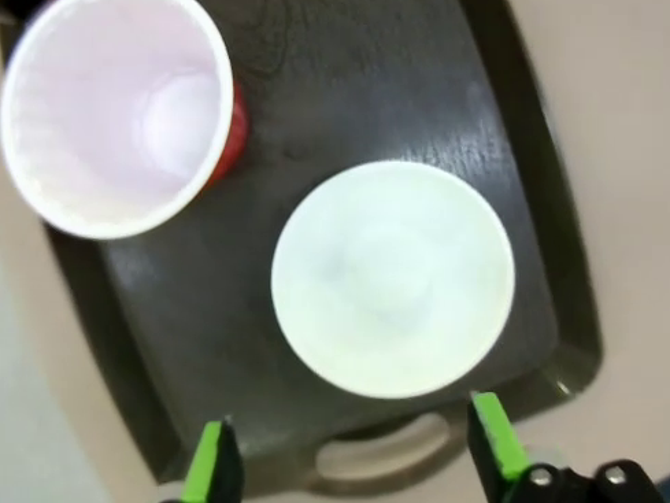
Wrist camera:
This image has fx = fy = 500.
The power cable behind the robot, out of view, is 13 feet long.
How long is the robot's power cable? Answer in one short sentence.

The power cable is 13 feet long.

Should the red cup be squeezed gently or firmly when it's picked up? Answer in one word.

Gently

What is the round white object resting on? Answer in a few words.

On the dark tray

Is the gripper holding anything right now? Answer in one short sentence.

No, the gripper's green-tipped fingers are open and holding nothing.

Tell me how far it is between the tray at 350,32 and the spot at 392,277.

~137 millimeters.

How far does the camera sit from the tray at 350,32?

~254 millimeters.

